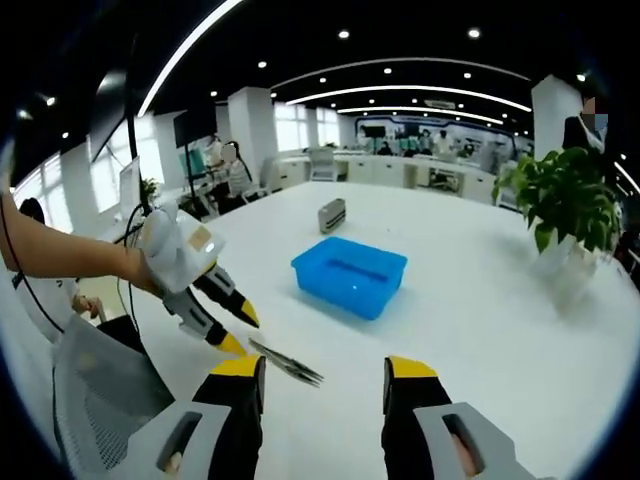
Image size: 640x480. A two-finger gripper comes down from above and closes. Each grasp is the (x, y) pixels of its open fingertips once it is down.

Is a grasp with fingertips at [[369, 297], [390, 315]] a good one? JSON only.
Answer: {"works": true}

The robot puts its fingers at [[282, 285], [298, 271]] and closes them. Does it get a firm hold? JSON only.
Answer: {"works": false, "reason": "finger_hits_object"}

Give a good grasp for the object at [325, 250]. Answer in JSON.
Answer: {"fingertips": [[379, 284], [407, 295]]}

